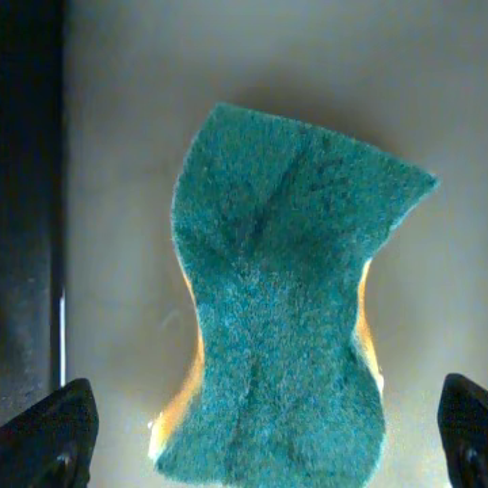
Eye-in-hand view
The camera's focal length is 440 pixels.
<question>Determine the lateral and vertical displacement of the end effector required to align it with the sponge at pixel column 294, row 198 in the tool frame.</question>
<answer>Right by 7 millimetres and up by 30 millimetres.</answer>
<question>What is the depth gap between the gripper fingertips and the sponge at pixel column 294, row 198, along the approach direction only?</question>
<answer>Roughly 45 millimetres.</answer>
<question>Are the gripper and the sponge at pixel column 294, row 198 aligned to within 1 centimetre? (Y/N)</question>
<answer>N.</answer>
